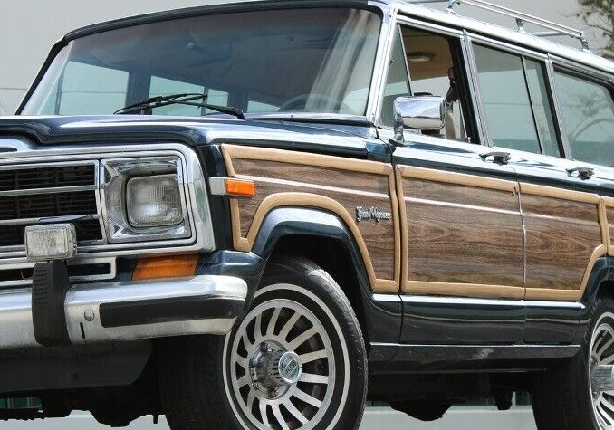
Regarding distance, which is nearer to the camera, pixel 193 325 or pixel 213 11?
pixel 193 325

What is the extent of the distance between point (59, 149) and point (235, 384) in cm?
114

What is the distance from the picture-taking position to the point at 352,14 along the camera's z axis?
8495 millimetres

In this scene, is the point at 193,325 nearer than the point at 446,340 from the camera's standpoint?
Yes

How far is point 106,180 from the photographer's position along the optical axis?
706cm

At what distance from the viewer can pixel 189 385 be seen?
699 centimetres

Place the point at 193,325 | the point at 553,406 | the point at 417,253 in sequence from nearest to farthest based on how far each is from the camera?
the point at 193,325, the point at 417,253, the point at 553,406

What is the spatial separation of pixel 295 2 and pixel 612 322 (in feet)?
9.25

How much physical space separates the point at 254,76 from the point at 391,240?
1035mm

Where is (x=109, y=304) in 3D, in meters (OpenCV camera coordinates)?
(-0.74, 0.33, 6.81)

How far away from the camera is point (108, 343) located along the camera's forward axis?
22.9ft

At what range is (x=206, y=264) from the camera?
22.8ft

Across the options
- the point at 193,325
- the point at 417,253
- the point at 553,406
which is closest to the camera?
the point at 193,325

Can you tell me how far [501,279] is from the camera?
880cm

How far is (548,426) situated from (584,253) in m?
0.93

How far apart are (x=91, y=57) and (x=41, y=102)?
1.10 feet

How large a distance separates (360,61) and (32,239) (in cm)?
205

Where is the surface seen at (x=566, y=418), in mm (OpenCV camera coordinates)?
(1353, 1064, 9629)

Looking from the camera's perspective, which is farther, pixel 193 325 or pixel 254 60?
pixel 254 60

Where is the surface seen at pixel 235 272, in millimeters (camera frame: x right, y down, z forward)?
(-272, 219, 6930)

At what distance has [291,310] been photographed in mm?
7422

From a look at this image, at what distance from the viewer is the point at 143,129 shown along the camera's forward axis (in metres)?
7.09

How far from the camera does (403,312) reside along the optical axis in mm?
7999
